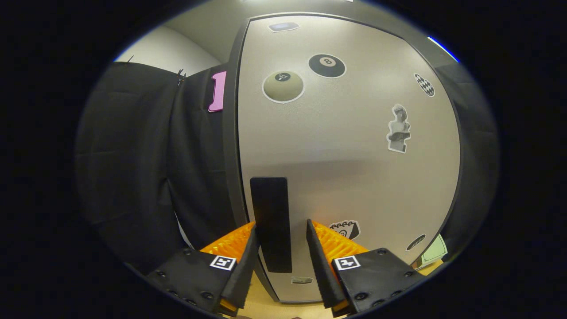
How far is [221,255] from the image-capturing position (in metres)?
0.070

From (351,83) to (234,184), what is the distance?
0.176m

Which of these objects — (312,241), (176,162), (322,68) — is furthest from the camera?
(176,162)

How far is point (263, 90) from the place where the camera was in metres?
0.128

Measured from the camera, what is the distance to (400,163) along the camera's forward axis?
0.123 m

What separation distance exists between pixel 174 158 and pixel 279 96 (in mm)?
865

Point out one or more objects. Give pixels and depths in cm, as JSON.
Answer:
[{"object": "black vertical handle", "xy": [270, 213], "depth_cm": 11.6}]

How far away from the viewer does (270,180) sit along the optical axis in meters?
0.114

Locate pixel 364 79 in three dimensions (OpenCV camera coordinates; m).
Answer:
(0.091, -0.107, 0.116)

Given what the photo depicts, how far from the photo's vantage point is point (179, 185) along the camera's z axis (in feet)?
2.240

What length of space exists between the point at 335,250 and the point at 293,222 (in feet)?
0.213

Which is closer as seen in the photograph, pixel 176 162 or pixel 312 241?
pixel 312 241

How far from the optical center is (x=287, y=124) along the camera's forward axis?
0.130m

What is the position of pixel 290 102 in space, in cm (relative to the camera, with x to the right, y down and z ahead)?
(0.6, -6.7, 12.7)

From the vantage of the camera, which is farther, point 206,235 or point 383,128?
point 206,235

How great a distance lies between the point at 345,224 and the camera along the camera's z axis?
13.7 cm

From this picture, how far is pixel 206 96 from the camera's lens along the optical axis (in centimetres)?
69.2

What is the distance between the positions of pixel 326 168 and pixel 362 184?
0.045 m
